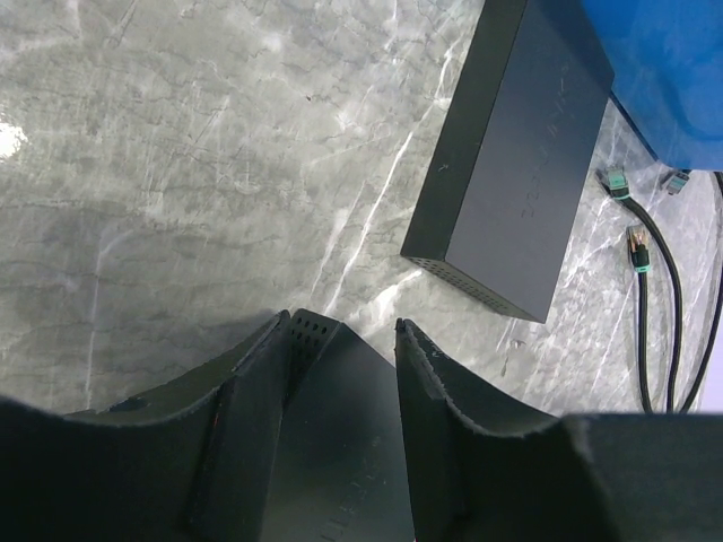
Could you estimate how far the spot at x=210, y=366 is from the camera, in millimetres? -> about 98 millimetres
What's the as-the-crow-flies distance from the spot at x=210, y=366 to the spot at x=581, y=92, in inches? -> about 9.3 inches
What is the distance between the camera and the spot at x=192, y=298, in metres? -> about 0.139 metres
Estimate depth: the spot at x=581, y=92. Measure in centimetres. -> about 23.6 centimetres
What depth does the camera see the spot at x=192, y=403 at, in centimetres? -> about 7.6 centimetres
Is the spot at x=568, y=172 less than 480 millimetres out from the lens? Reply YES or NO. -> YES
